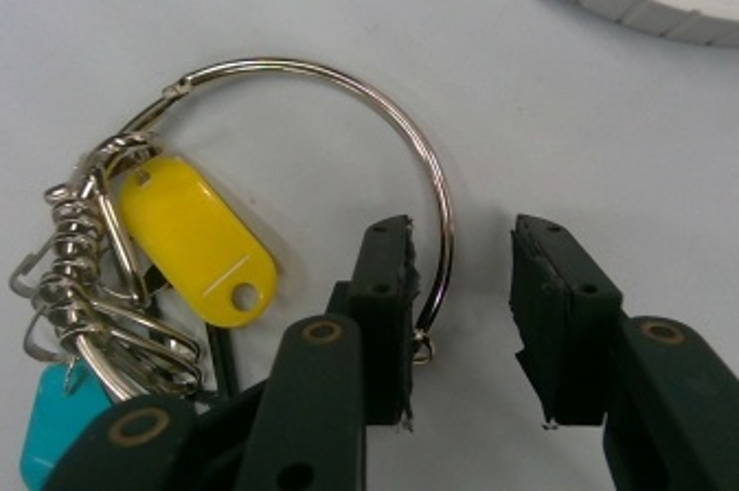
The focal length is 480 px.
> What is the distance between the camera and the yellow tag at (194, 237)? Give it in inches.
That's 4.5 inches.
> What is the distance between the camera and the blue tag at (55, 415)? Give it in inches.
That's 5.0 inches.
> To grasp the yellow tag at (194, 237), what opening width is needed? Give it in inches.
About 0.9 inches, judging by the image.
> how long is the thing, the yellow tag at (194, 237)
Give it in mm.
About 48 millimetres.
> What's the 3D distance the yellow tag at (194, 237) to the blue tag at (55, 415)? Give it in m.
It comes to 0.067 metres.
